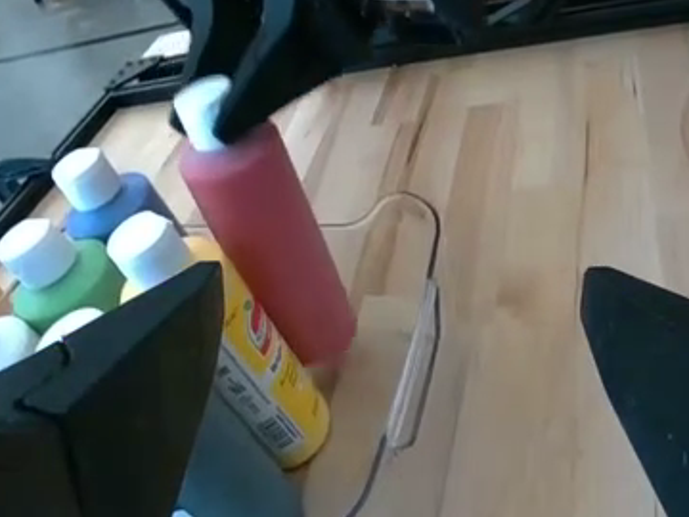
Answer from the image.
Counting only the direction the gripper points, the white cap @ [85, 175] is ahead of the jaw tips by 19.3 cm.
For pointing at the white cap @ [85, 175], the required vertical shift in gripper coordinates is down.
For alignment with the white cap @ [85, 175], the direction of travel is left.
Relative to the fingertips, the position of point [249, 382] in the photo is lower.
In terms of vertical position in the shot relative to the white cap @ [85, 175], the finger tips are further down.
